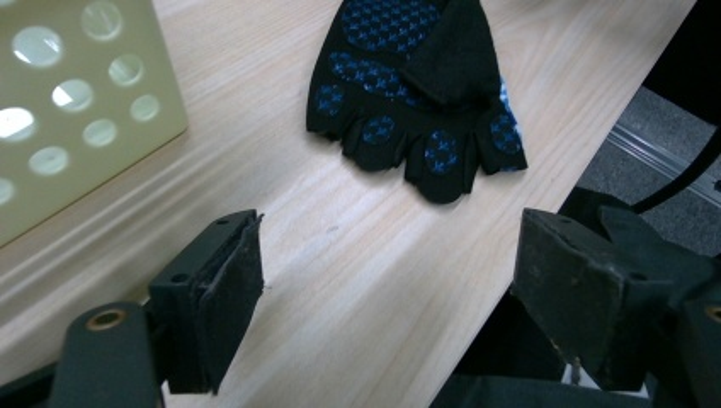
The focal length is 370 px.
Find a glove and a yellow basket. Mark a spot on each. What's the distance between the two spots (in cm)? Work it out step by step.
Glove: at (408, 101), depth: about 15.8 cm
Yellow basket: at (94, 111), depth: about 10.3 cm
Offset across the image: about 9.8 cm
Depth offset = 15.8 - 10.3 = 5.5 cm
Total distance = sqrt(offset across the image^2 + depth offset^2) = sqrt(9.8^2 + 5.5^2) = 11.2 cm
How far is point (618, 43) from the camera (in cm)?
21.4
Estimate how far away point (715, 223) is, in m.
0.987
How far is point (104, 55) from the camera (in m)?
0.095
